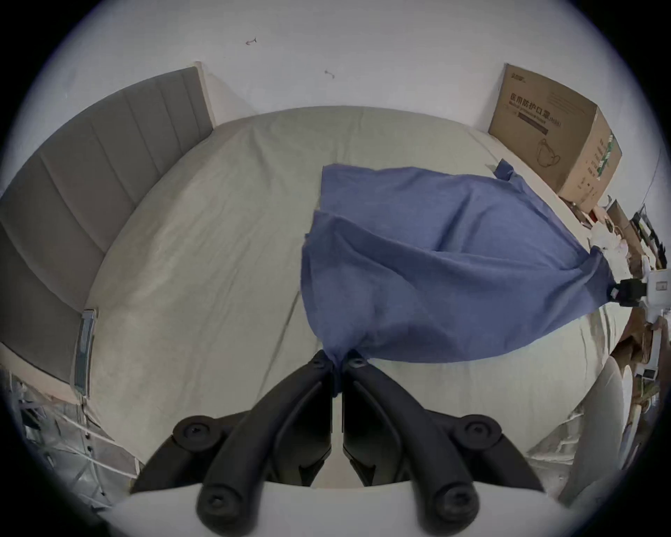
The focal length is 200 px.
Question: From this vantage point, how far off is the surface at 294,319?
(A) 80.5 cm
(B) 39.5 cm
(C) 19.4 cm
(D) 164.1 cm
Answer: C

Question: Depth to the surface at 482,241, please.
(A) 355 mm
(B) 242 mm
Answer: B

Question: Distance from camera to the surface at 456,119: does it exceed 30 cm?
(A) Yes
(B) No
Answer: A

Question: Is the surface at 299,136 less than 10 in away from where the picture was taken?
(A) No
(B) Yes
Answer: A

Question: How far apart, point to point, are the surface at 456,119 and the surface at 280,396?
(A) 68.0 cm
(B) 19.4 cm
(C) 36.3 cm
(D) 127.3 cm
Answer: D

